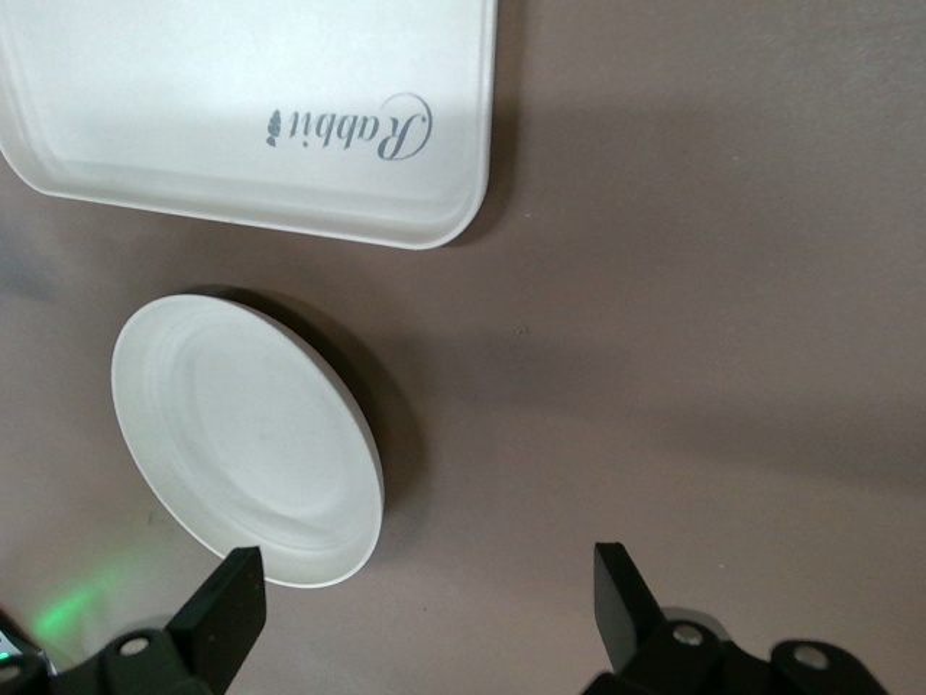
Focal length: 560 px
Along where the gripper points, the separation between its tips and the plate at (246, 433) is 7.9 inches.
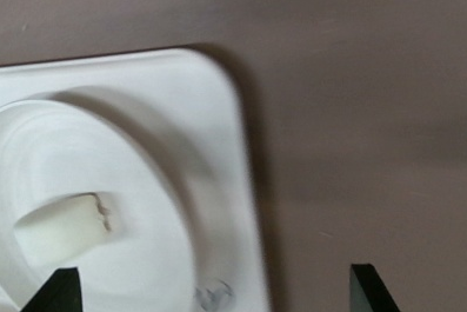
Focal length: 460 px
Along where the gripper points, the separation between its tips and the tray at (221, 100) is 4.3 inches.
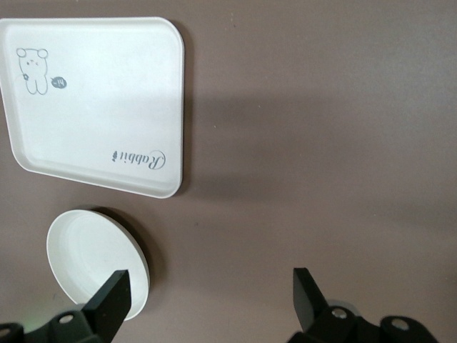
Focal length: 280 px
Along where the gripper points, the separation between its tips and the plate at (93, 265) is 11.8 inches.
